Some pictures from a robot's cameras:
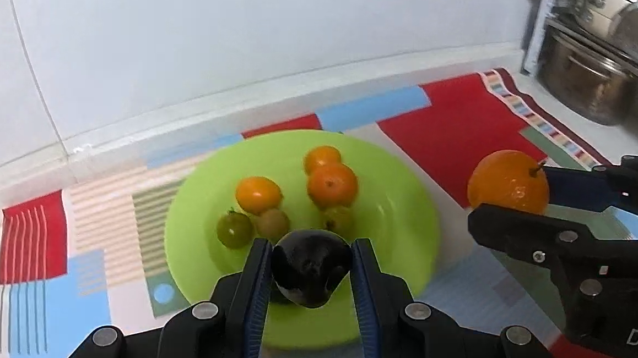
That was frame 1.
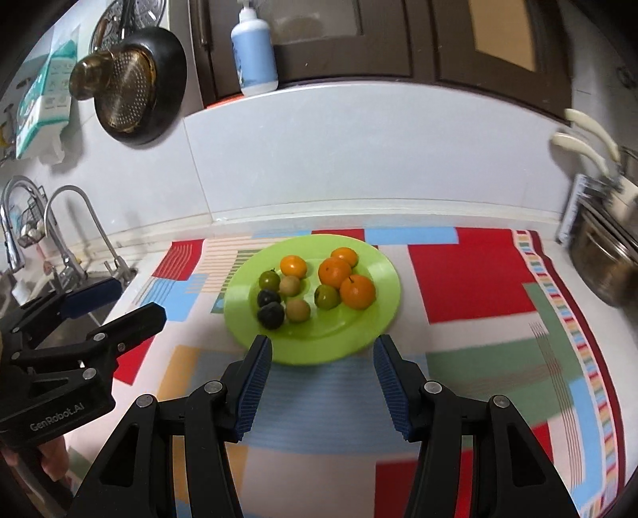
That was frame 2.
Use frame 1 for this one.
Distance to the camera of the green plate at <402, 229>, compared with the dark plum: farther.
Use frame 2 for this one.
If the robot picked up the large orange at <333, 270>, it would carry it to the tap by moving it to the left in the frame.
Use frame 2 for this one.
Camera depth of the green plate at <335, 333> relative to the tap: closer.
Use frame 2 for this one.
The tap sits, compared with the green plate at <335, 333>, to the left in the photo.
